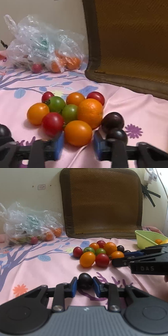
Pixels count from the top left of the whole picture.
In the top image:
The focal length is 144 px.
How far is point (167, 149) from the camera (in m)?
0.144
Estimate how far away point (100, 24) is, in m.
0.322
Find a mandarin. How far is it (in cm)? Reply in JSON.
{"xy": [90, 112], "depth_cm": 17.4}
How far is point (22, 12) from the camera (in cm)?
44.0
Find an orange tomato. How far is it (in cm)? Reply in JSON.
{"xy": [78, 132], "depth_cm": 15.2}
